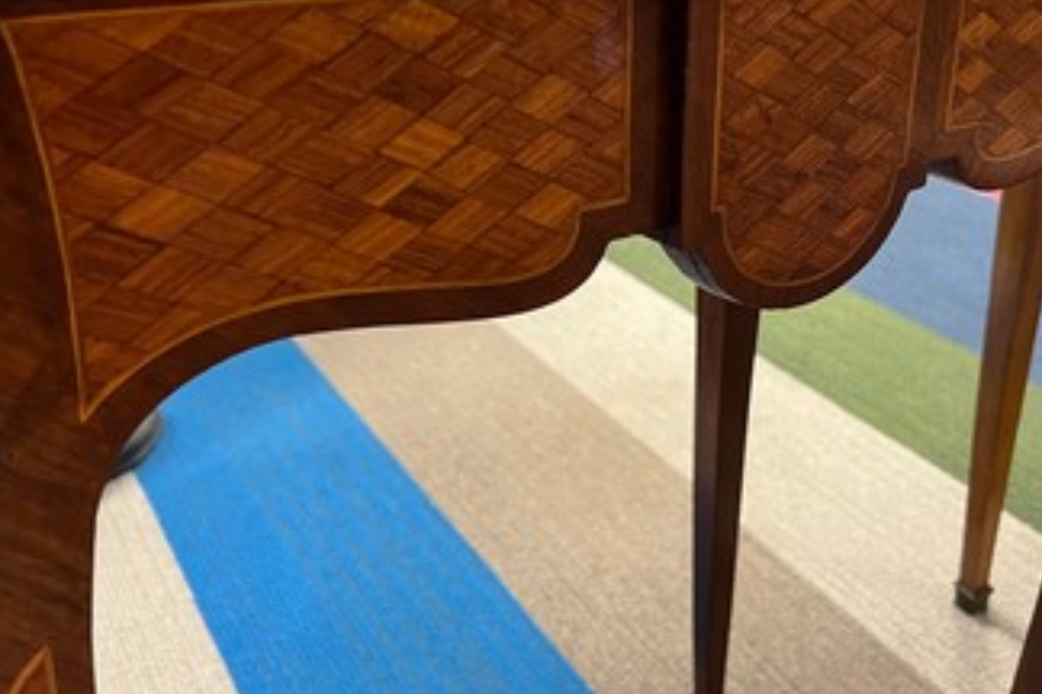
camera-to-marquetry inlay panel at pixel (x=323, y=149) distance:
633 millimeters
